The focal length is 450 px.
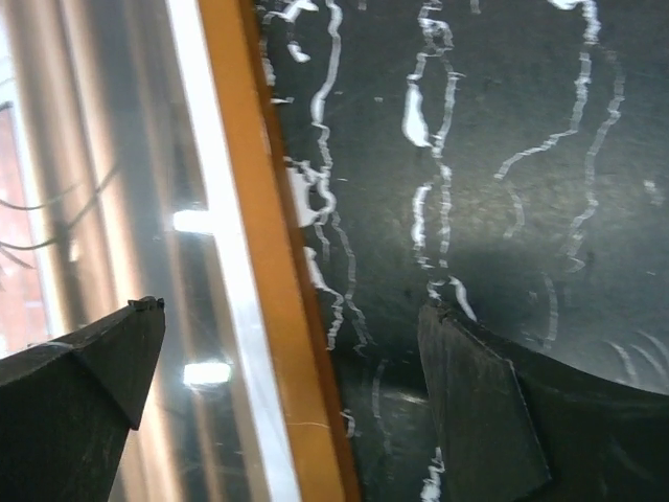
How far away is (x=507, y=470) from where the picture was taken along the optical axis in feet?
0.278

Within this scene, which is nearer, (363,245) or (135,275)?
(363,245)

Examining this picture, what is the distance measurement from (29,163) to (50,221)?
36mm

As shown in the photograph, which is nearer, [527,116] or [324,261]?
[527,116]

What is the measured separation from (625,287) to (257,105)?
0.546ft

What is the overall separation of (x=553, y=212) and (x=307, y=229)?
101mm

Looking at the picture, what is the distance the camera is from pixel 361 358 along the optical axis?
0.658 ft

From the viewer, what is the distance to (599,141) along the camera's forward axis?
0.175 metres

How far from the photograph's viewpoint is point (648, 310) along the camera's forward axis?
170 millimetres

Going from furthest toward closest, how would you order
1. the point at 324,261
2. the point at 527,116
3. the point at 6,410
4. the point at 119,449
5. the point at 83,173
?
1. the point at 83,173
2. the point at 324,261
3. the point at 527,116
4. the point at 119,449
5. the point at 6,410

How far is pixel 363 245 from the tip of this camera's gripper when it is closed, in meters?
0.063

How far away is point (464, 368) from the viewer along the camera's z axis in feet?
0.349

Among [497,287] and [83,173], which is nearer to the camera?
[497,287]

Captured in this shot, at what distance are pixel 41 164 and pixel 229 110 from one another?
12.1 centimetres

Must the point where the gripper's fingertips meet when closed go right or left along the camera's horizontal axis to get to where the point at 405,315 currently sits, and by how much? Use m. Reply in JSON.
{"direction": "right", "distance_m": 0.046}

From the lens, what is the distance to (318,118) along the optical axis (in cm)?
20.7

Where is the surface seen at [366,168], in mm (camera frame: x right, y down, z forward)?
(14, -36, 200)

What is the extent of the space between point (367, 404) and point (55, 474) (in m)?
0.138

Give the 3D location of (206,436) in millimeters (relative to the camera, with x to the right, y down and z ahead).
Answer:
(-61, 88, 211)

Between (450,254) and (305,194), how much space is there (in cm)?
6.9

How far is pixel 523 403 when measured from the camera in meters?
0.079

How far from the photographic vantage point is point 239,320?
206mm

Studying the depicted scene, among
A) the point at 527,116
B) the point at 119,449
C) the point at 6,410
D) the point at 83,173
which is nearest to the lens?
the point at 6,410

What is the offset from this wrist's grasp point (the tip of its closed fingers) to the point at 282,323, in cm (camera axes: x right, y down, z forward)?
(-0.7, 1.3, 5.1)

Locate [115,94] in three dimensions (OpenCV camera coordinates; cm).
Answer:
(-11.4, -8.1, 22.9)

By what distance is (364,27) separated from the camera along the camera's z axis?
0.658ft

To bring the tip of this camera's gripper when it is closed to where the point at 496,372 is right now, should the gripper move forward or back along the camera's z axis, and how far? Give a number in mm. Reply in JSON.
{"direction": "back", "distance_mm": 59}
